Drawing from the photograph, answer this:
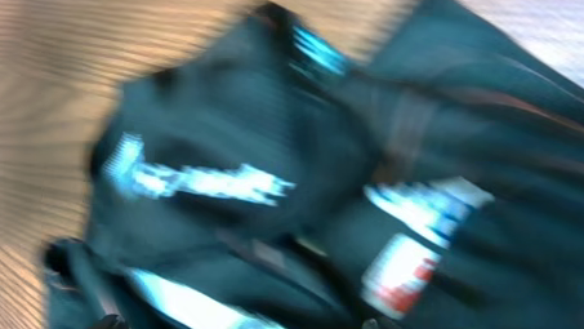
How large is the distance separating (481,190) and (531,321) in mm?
43

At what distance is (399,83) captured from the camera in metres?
0.16

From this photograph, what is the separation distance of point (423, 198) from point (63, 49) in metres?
0.23

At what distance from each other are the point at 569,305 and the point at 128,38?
0.23m

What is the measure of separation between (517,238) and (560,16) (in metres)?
0.07

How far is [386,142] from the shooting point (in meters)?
0.16

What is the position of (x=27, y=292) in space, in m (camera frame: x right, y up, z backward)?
(-0.178, -0.086, -0.258)

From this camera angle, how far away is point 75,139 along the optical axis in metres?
0.24

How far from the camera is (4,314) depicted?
270 millimetres

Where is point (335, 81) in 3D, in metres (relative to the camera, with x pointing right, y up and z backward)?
(0.017, 0.032, -0.169)

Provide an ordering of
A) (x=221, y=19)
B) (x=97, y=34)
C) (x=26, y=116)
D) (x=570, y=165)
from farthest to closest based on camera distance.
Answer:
(x=26, y=116) > (x=97, y=34) > (x=221, y=19) > (x=570, y=165)

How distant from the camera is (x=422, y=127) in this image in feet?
0.50

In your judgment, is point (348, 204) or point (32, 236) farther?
point (32, 236)

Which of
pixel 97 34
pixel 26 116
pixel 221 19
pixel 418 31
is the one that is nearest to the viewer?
pixel 418 31

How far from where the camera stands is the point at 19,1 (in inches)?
10.91

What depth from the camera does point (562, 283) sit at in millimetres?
135

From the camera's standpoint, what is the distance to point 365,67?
0.559 feet

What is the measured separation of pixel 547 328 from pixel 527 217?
34 mm

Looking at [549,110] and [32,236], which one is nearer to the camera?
[549,110]

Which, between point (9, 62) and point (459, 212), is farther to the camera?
point (9, 62)

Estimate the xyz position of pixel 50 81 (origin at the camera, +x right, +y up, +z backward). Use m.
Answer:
(-0.157, 0.054, -0.258)

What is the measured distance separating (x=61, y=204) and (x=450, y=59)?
228 millimetres

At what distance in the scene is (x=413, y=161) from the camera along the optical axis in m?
0.15
